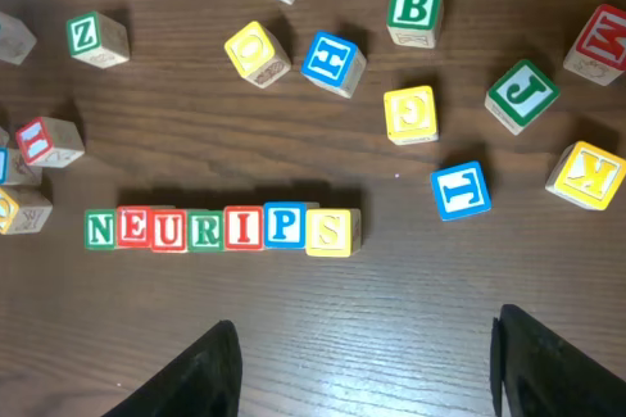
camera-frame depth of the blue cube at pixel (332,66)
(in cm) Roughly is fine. approx. 27 cm
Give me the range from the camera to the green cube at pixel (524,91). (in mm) approx. 241 mm
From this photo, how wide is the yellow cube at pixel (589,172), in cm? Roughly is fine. approx. 3 cm
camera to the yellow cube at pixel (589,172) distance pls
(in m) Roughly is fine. approx. 0.23 m
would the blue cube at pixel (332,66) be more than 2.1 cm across yes
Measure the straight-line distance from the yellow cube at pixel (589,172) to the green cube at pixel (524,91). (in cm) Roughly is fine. approx. 6 cm
